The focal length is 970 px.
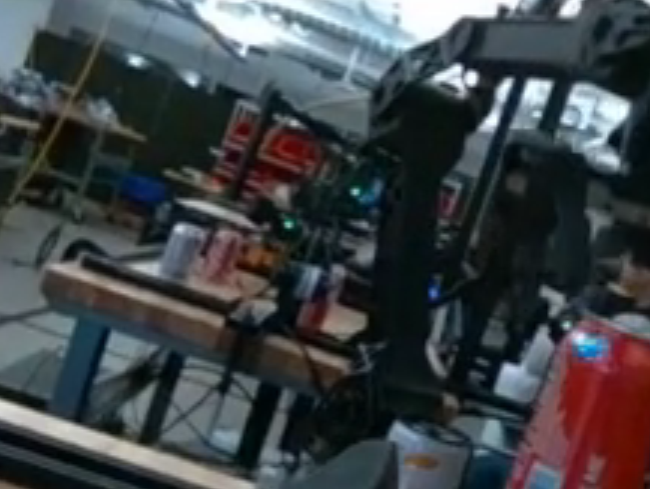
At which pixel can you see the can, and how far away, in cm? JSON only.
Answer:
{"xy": [588, 451], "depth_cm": 43.3}

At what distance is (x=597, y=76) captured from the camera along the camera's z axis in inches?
23.70

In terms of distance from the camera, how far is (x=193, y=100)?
18.646 feet

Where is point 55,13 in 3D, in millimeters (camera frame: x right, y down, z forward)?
(-1465, -1280, 5916)

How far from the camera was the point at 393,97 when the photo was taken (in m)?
0.805

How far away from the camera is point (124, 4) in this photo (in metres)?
5.857

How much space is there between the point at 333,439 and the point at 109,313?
1.185 metres

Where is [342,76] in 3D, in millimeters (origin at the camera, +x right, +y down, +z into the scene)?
(126, -933, 5599)

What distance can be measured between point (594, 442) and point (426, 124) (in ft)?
1.362

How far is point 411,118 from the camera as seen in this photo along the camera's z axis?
79.7 cm

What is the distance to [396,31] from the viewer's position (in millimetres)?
5527

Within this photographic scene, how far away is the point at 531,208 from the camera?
1.639 ft

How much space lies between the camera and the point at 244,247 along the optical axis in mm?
2321
